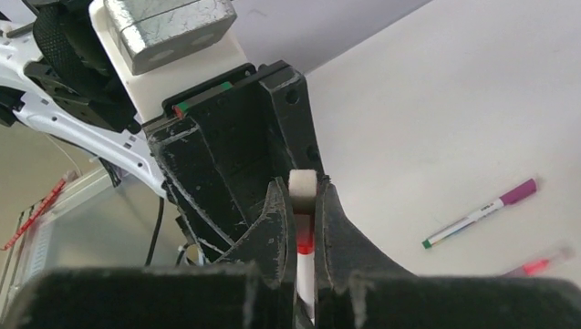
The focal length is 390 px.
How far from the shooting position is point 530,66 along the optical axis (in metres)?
0.508

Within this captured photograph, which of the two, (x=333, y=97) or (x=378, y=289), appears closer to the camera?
(x=378, y=289)

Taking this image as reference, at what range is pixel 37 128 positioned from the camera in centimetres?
46.5

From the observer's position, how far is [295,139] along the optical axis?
193mm

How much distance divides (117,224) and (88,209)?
12.0 cm

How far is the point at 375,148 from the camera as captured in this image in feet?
1.833

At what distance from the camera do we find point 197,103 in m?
0.176

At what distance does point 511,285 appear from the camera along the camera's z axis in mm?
32

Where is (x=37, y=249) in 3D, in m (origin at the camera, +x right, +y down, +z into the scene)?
(-0.507, 0.170, 0.822)

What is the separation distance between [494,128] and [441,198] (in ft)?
0.382

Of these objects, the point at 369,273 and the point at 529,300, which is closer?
the point at 529,300

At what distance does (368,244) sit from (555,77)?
1.720ft

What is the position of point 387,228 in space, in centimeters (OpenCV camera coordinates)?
(12.0, 7.9, 48.3)

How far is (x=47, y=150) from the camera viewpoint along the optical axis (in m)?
0.884

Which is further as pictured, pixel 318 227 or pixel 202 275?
pixel 318 227

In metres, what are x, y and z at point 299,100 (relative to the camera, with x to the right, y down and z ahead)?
(0.005, -0.031, 0.188)

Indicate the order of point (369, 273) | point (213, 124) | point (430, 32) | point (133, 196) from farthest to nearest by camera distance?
1. point (133, 196)
2. point (430, 32)
3. point (213, 124)
4. point (369, 273)

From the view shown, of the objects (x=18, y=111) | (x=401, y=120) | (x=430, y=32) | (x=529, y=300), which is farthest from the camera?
(x=430, y=32)

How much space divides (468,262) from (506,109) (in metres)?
0.210

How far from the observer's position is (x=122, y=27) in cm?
13.9

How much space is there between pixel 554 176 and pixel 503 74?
0.564 feet

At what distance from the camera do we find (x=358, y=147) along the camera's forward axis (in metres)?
0.575

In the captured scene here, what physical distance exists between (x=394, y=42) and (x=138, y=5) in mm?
594
